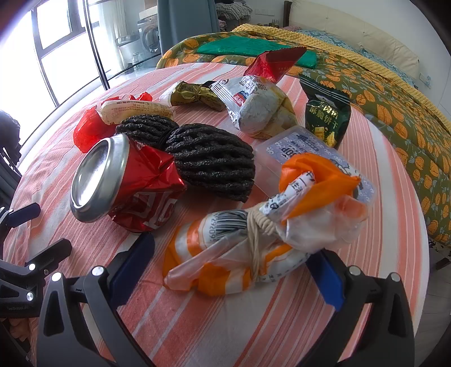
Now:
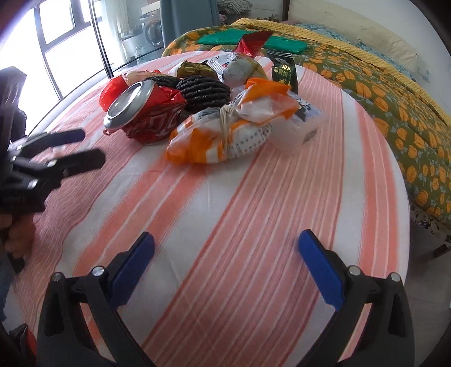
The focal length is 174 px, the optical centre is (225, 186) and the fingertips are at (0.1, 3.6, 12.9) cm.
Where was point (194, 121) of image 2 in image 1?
[203, 245]
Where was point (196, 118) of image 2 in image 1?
[205, 234]
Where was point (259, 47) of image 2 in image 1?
[286, 70]
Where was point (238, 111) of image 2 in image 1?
[281, 235]
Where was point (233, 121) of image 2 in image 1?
[268, 244]
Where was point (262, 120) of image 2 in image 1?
[316, 249]
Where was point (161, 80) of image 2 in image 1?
[145, 126]
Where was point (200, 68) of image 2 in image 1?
[202, 93]
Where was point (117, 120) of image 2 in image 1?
[85, 212]
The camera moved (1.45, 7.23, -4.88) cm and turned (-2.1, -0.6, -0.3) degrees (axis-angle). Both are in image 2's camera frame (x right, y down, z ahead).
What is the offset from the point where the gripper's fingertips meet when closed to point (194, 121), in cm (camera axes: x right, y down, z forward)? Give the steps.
In image 1: (203, 245)
Lens distortion: small
Without the rotation = (203, 245) rotated by (2.1, 0.6, 0.3) degrees = (205, 238)
Parallax in y = 238 - 121 = 117 px
Pixels from centre = 238 - 186 = 52 px
Depth = (focal length · move down - pixels from centre · move ahead) / parallax = (174 · 7.23 - 52 · (-4.88)) / 117 = (1258.02 - (-253.76)) / 117 = 1511.78 / 117 = 12.9 cm
Right of the camera ≈ -2.5 cm
Down from the camera ≈ -5.1 cm
From the fingertips = (right, down, depth) - fingertips = (-2.5, -5.1, 12.9) - (0.1, 3.6, 12.9) = (-2.6, -8.7, 0.0) cm
Between the fingers? no
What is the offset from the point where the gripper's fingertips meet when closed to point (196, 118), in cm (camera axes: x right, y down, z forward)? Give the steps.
In image 1: (205, 234)
Lens distortion: small
Without the rotation = (205, 234) rotated by (2.1, 0.6, 0.3) degrees = (207, 227)
Parallax in y = 227 - 118 = 109 px
Pixels from centre = 227 - 186 = 41 px
Depth = (focal length · move down - pixels from centre · move ahead) / parallax = (174 · 7.23 - 41 · (-4.88)) / 109 = (1258.02 - (-200.08)) / 109 = 1458.1 / 109 = 13.4 cm
Right of the camera ≈ -2.4 cm
Down from the camera ≈ -5.7 cm
From the fingertips = (right, down, depth) - fingertips = (-2.4, -5.7, 13.4) - (0.1, 3.6, 12.9) = (-2.5, -9.3, 0.5) cm
Between the fingers? no
